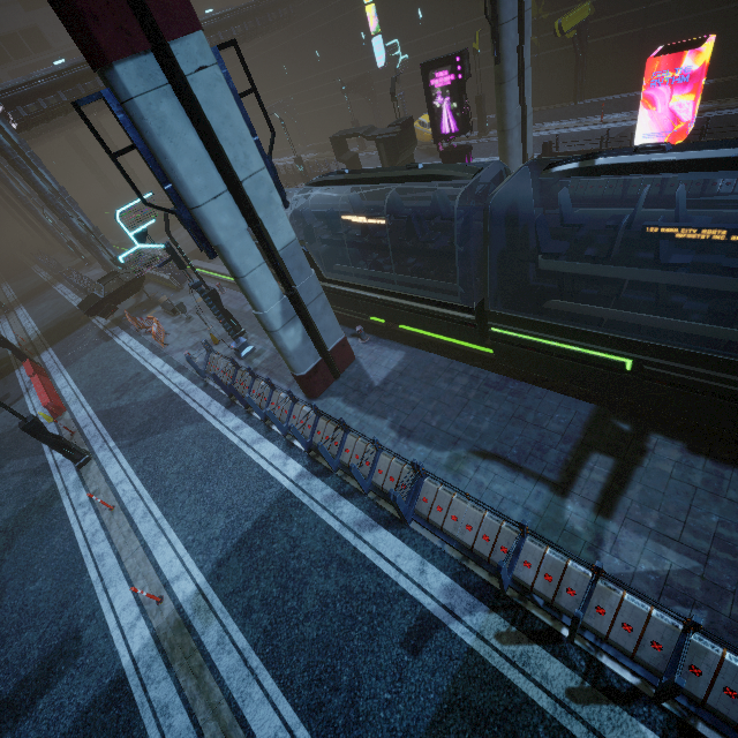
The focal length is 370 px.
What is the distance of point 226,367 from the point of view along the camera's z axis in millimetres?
14266

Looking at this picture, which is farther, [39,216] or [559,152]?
[39,216]

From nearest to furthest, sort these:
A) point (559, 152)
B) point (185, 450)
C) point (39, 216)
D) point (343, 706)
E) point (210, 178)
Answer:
point (343, 706) → point (210, 178) → point (185, 450) → point (559, 152) → point (39, 216)

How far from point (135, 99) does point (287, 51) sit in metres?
40.9

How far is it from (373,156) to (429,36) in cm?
905

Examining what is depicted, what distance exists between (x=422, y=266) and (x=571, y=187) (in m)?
8.94

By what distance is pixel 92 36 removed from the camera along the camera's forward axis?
6133 millimetres

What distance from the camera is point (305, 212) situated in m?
14.9

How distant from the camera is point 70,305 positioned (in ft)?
93.7

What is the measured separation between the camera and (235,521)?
998 cm

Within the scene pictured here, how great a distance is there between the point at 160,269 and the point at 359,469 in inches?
892

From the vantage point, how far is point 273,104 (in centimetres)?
3959

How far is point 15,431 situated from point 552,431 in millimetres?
22591

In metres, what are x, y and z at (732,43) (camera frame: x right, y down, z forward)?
(19.23, -17.21, 19.50)

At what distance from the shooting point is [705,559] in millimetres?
6430

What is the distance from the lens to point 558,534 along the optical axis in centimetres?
739

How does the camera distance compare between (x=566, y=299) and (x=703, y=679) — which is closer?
(x=703, y=679)

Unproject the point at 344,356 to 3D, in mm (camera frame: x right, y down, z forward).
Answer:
(-846, -413, 12594)

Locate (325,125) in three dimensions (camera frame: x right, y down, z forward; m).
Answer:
(-4.78, -26.93, 40.75)

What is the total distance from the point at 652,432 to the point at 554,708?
5.72 m

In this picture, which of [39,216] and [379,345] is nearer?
[379,345]

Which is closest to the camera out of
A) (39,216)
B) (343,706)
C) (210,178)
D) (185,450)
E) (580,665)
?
(580,665)

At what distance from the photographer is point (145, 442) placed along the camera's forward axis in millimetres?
13641
